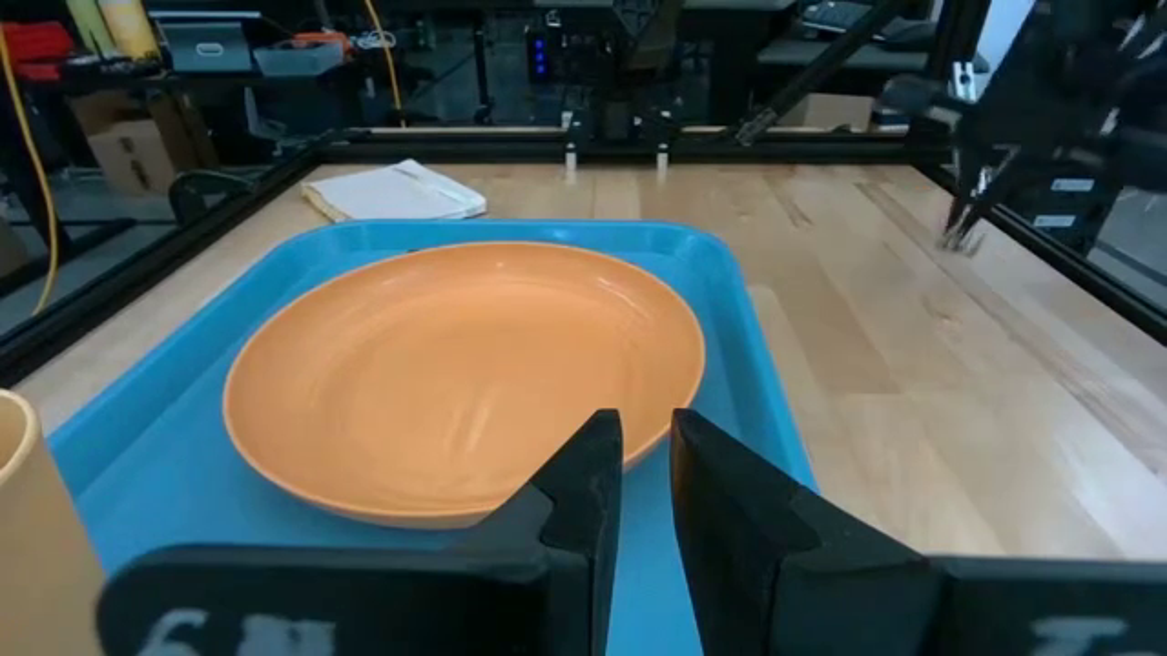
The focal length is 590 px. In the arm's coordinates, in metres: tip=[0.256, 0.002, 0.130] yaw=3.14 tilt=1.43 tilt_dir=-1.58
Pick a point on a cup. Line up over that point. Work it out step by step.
Cup: pixel (50, 571)
Where the gripper would land: below the picture
Gap right in the picture: about -0.155 m
Gap up in the picture: about 0.022 m
Picture right, in the arm's axes = (cos(yaw), sin(yaw)) = (cos(3.14), sin(3.14)) = (-1.000, 0.002)
Picture up, in the arm's axes = (-sin(yaw), cos(yaw)) = (-0.002, -1.000)
Move = gap right * picture right + gap up * picture up = -0.155 * (-1.000, 0.002) + 0.022 * (-0.002, -1.000) = (0.155, -0.022) m
New position = tip + move = (0.256, 0.002) + (0.155, -0.022) = (0.411, -0.020) m
Distance to move = sqrt(0.155^2 + (-0.022)^2) = 0.157 m
Lined up already (within 0.02 m)? 0.157 >= 0.02, so no
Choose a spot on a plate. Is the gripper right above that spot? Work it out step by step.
Plate: pixel (414, 383)
Where the gripper would land: below the picture
Gap right in the picture: about -0.111 m
Gap up in the picture: about 0.205 m
Picture right, in the arm's axes = (cos(yaw), sin(yaw)) = (cos(3.14), sin(3.14)) = (-1.000, 0.002)
Picture up, in the arm's axes = (-sin(yaw), cos(yaw)) = (-0.002, -1.000)
Move = gap right * picture right + gap up * picture up = -0.111 * (-1.000, 0.002) + 0.205 * (-0.002, -1.000) = (0.111, -0.205) m
New position = tip + move = (0.256, 0.002) + (0.111, -0.205) = (0.367, -0.203) m
Distance to move = sqrt(0.111^2 + (-0.205)^2) = 0.233 m
Lined up (within 0.02 m)? 0.233 >= 0.02, so no
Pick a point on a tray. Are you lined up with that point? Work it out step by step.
Tray: pixel (168, 491)
Where the gripper would land: below the picture
Gap right in the picture: about -0.210 m
Gap up in the picture: about 0.125 m
Picture right, in the arm's axes = (cos(yaw), sin(yaw)) = (cos(3.14), sin(3.14)) = (-1.000, 0.002)
Picture up, in the arm's axes = (-sin(yaw), cos(yaw)) = (-0.002, -1.000)
Move = gap right * picture right + gap up * picture up = -0.210 * (-1.000, 0.002) + 0.125 * (-0.002, -1.000) = (0.210, -0.125) m
New position = tip + move = (0.256, 0.002) + (0.210, -0.125) = (0.466, -0.123) m
Distance to move = sqrt(0.210^2 + (-0.125)^2) = 0.244 m
Lined up (within 0.02 m)? 0.244 >= 0.02, so no
